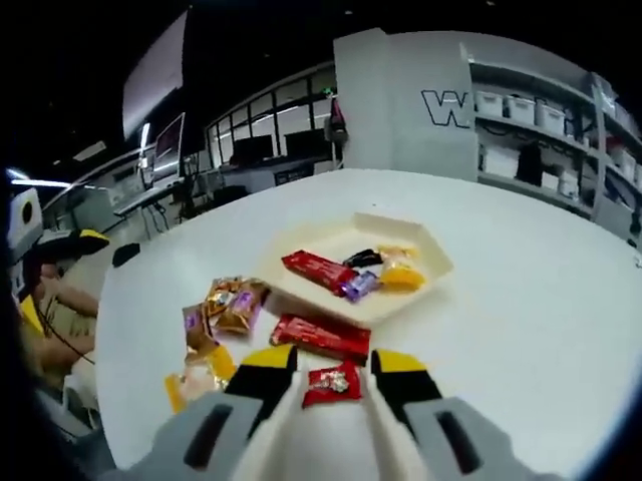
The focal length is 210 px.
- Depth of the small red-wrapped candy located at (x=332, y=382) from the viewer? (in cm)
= 12.4
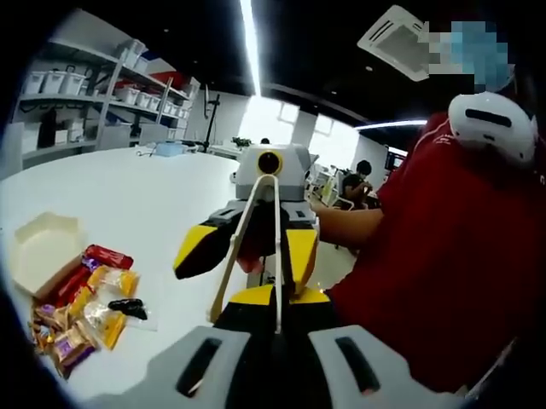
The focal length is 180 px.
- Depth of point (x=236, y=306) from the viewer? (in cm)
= 8.2
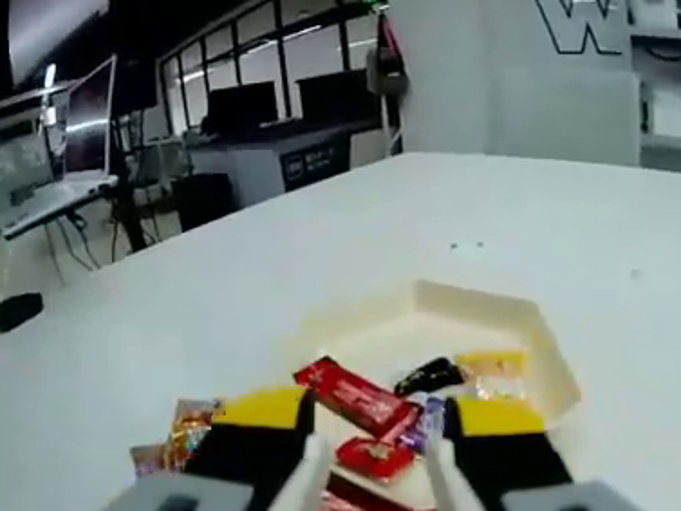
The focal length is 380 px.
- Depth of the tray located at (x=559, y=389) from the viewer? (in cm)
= 19.8
